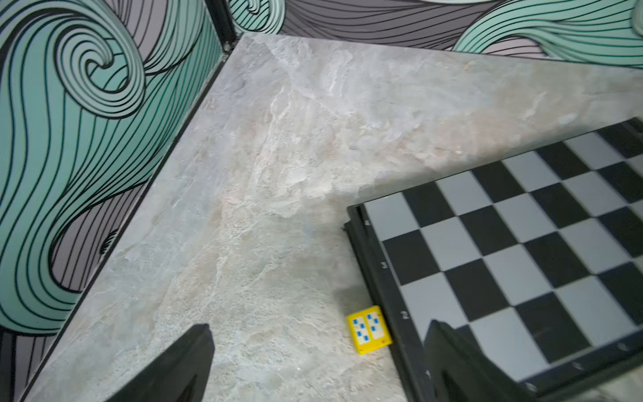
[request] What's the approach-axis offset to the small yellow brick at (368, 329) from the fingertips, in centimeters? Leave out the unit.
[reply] 6.3
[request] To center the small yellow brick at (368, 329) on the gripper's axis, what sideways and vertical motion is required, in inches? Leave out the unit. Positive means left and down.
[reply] (-1.7, 3.3)
